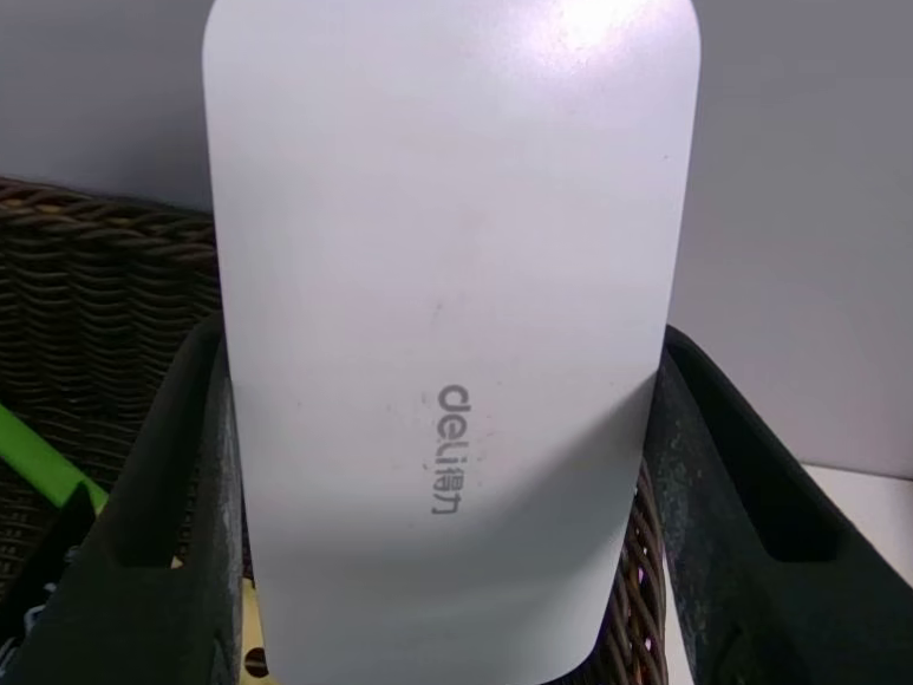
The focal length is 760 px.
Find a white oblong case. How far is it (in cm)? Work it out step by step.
Location: (443, 281)
Opposite edges: (223, 314), (667, 314)
Span in the image = 667 - 223 = 444 px
Actual span ≈ 7.0 cm
Distance = focal length * actual span / span in the image = 760 * 7.0 / 444 = 12.0 cm
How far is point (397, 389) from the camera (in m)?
0.12
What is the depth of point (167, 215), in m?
0.23
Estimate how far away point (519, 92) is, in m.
0.10
